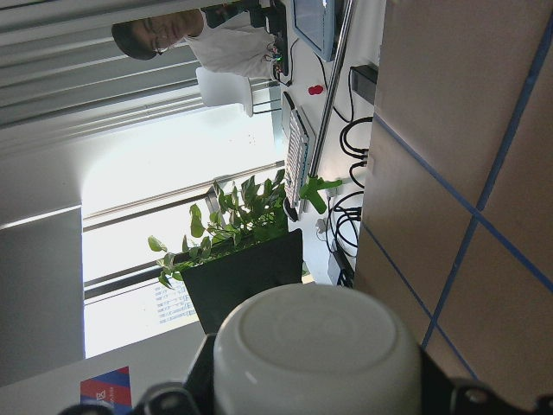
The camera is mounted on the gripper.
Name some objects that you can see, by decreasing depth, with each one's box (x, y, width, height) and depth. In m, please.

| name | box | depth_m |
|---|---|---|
| white keyboard | [285, 108, 30, 100] | 1.199 |
| black cable | [337, 271, 16, 18] | 1.182 |
| red object | [308, 85, 16, 10] | 0.981 |
| black power adapter | [351, 65, 27, 40] | 0.719 |

